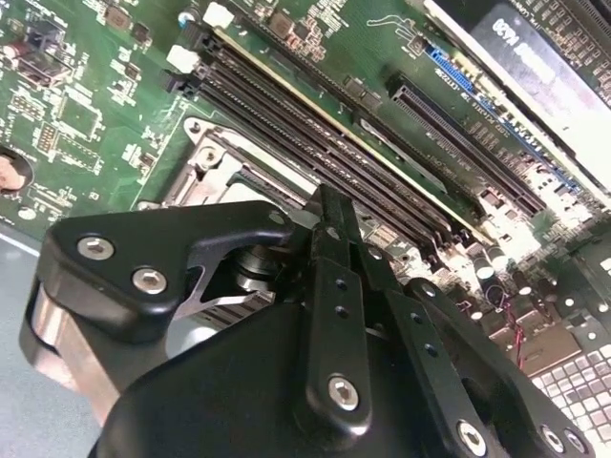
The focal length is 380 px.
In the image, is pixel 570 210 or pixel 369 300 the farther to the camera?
pixel 570 210

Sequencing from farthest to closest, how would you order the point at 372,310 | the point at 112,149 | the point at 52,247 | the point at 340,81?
the point at 112,149 → the point at 340,81 → the point at 372,310 → the point at 52,247

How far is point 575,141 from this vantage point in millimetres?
92

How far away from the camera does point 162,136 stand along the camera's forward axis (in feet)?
0.58

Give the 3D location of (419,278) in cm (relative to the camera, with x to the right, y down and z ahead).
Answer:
(3.8, 1.7, 12.3)

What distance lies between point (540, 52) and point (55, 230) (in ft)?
0.35

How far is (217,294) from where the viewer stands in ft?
0.34

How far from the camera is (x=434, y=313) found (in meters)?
0.11

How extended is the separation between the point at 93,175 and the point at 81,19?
7.3cm

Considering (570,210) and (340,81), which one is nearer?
(340,81)

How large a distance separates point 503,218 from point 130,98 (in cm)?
18.7

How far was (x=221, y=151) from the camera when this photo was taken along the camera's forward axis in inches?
6.82

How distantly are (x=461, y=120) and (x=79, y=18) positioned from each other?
0.534 ft

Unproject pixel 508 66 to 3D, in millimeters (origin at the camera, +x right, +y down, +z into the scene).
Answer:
(46, -36, 83)

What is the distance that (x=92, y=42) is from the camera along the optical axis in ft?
0.51

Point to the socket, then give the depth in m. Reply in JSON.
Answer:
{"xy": [215, 162], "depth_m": 0.177}

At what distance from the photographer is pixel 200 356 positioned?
0.07 meters

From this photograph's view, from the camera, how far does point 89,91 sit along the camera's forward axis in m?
0.17
